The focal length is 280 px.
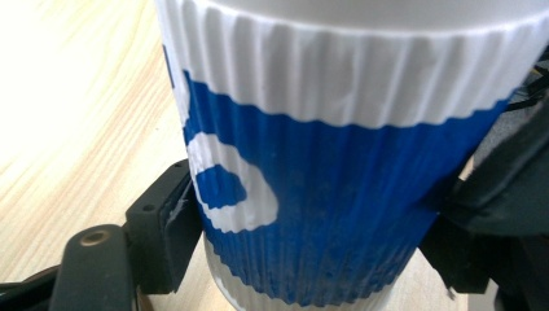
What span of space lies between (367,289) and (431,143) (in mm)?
44

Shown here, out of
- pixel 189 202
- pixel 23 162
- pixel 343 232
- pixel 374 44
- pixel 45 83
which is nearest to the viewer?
pixel 374 44

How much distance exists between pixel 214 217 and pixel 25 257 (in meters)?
0.210

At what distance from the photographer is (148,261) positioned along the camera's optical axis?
7.0 cm

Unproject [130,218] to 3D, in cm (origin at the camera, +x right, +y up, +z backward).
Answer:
(-3.5, -1.6, -6.8)

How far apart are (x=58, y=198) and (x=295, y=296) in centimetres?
22.0

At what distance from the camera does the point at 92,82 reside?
254 millimetres

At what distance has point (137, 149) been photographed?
0.764 ft

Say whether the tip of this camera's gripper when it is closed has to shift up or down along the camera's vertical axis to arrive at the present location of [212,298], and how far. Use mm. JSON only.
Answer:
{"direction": "down", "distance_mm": 94}

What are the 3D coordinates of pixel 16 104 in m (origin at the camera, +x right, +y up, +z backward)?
(-0.220, 0.043, -0.238)

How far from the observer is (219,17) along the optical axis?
3.8cm

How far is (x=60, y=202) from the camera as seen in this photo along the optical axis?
21.0 centimetres

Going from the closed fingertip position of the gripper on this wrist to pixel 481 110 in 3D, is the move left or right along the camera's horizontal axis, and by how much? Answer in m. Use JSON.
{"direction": "right", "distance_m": 0.022}

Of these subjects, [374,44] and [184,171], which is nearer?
[374,44]

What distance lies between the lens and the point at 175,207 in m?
0.076

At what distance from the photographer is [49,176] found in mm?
217

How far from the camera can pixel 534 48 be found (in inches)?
1.58

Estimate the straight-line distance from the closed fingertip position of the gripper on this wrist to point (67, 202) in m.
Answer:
0.196

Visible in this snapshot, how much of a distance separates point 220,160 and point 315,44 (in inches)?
1.12

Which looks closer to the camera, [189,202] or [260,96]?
[260,96]

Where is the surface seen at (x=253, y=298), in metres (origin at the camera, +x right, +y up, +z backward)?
(-0.006, -0.039, -0.076)

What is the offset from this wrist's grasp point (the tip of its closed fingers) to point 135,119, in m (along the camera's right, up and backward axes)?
(-0.131, 0.037, -0.131)

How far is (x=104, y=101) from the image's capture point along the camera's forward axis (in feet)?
0.812

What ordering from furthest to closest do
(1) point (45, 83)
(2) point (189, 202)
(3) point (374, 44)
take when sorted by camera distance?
(1) point (45, 83)
(2) point (189, 202)
(3) point (374, 44)

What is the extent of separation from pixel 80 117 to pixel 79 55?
70 millimetres

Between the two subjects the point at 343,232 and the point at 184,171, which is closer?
the point at 343,232

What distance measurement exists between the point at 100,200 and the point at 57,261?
0.048 metres
